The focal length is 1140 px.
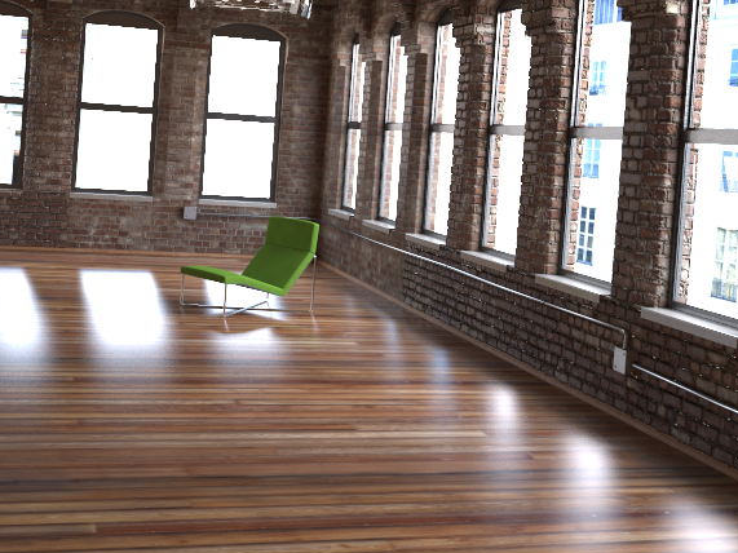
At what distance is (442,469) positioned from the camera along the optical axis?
557 cm

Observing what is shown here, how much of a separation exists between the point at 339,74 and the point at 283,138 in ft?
3.57

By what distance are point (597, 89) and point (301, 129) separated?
22.3 ft

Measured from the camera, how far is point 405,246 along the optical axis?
35.6 feet

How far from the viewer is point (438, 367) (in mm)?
8039

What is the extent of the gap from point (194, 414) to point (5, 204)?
7705 millimetres

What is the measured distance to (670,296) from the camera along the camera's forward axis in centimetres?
666

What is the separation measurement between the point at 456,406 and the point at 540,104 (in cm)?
241

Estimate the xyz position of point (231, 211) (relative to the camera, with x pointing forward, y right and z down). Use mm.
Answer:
(13871, -1655, -794)

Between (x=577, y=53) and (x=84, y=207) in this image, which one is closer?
(x=577, y=53)

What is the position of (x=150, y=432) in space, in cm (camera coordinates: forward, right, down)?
(588, -109, 77)

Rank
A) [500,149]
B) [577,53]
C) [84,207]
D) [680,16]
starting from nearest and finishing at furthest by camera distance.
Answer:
[680,16], [577,53], [500,149], [84,207]

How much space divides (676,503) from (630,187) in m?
2.18

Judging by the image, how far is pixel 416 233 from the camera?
10874 mm

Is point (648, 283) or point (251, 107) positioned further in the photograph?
point (251, 107)

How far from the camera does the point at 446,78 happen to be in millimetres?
10472

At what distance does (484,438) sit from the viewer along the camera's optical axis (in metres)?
6.20

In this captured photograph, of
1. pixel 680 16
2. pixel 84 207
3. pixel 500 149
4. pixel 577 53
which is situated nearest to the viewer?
pixel 680 16

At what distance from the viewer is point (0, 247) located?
13156 mm

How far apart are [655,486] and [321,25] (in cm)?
944

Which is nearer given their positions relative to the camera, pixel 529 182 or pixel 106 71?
pixel 529 182

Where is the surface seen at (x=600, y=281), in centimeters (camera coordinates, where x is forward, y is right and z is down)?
(750, 151, 3)

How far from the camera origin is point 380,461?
5625 mm
